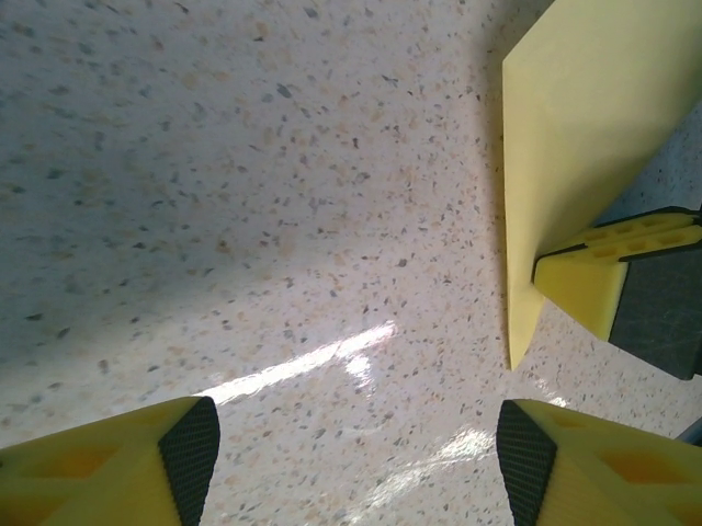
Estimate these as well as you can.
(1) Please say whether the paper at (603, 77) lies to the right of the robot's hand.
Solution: Yes
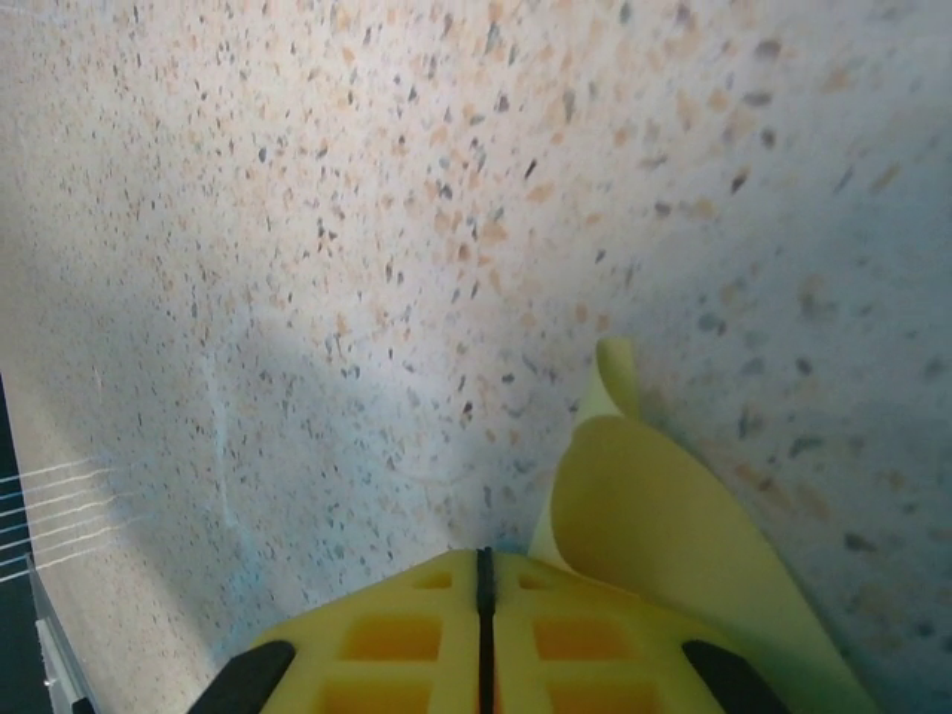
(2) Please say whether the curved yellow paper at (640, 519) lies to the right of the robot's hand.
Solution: Yes
